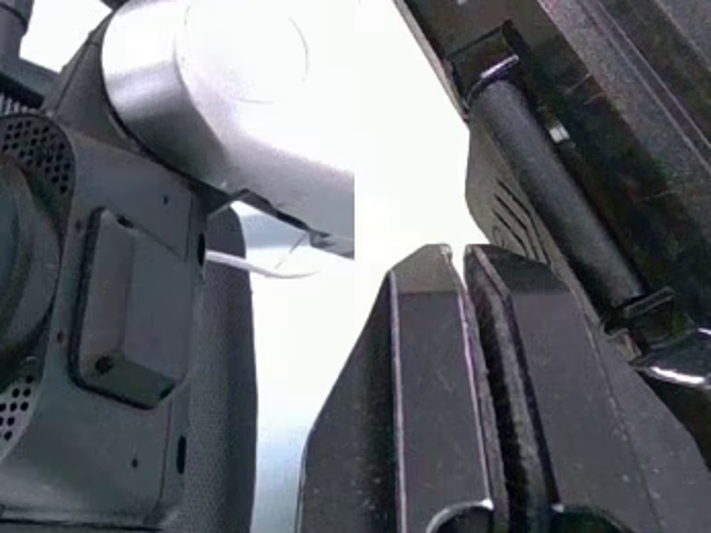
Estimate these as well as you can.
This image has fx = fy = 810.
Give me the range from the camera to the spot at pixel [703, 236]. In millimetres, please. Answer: 90 mm.
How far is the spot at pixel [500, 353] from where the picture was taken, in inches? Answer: That's 3.0 in.
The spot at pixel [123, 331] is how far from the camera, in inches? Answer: Close to 8.6 in.
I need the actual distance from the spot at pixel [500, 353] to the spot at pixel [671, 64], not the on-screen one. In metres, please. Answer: Best guess: 0.046 m.
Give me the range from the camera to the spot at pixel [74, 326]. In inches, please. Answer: Close to 8.1 in.
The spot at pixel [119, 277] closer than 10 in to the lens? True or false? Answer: True.
